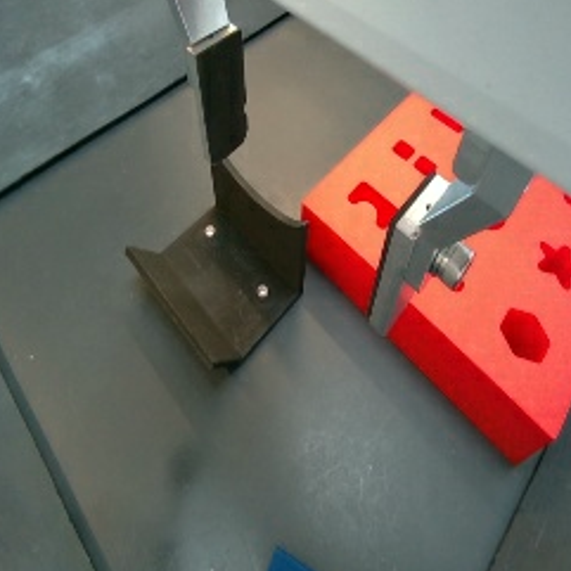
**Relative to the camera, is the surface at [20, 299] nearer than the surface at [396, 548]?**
No.

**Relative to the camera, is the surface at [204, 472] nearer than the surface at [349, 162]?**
Yes.

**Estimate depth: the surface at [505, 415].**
26.7 cm.

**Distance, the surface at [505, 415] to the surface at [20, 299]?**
41.7 cm.

